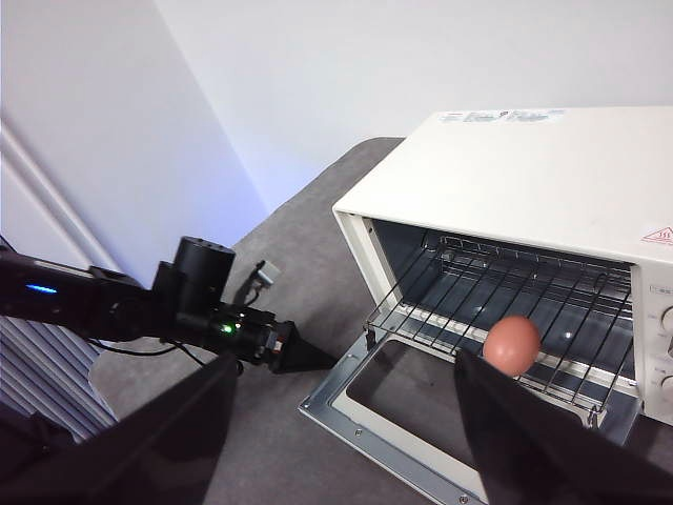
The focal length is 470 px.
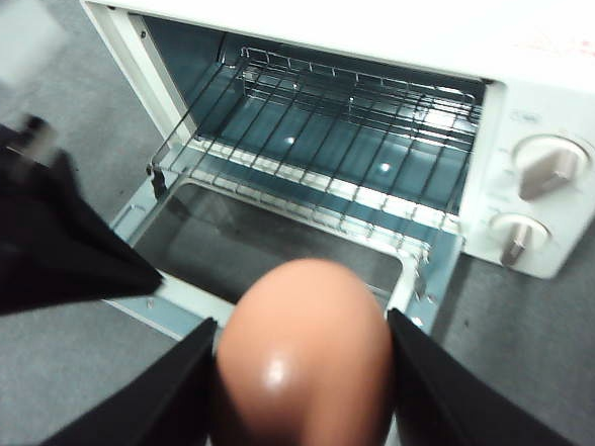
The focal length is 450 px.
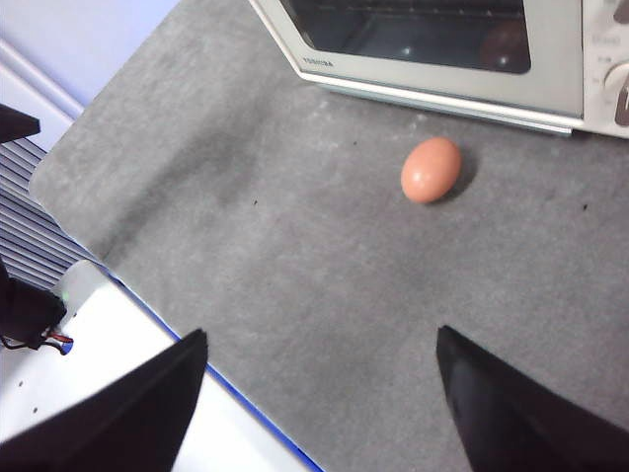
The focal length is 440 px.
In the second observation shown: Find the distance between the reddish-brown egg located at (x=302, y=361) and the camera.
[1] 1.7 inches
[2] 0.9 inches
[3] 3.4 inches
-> 3
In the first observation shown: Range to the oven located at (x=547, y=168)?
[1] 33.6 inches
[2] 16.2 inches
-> 2
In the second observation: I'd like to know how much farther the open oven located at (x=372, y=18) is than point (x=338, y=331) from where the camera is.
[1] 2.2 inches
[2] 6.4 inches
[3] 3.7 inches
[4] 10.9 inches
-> 2
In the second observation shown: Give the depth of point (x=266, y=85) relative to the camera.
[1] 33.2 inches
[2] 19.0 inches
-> 2
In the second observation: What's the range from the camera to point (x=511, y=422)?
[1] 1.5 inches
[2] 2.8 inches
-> 2
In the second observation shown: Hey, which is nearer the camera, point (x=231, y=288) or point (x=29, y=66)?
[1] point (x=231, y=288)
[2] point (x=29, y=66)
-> 2
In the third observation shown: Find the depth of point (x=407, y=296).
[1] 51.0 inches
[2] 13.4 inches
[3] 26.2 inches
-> 2
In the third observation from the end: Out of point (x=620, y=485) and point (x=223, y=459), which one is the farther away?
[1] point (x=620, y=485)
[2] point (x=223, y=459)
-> 2
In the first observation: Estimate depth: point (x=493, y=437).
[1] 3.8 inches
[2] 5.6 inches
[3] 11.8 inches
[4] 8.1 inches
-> 1
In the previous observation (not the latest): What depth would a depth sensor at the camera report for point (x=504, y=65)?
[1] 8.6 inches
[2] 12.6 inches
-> 1
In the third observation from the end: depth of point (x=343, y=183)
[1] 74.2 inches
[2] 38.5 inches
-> 2
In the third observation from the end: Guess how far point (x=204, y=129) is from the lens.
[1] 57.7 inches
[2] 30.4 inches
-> 1
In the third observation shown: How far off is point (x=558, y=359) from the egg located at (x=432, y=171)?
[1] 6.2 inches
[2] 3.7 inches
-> 1
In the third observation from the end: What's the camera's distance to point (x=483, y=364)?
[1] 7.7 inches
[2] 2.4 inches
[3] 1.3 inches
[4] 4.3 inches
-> 4
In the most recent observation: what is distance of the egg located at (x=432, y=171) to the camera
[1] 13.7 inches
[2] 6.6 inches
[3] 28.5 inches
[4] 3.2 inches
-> 1
